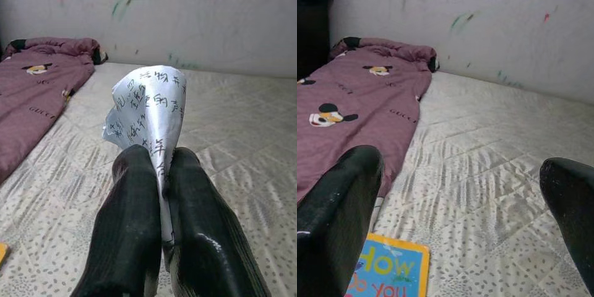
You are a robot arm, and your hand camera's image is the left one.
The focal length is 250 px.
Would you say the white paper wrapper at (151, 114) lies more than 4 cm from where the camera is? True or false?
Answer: True
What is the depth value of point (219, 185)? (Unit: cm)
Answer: 62
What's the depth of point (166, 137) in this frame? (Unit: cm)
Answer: 8
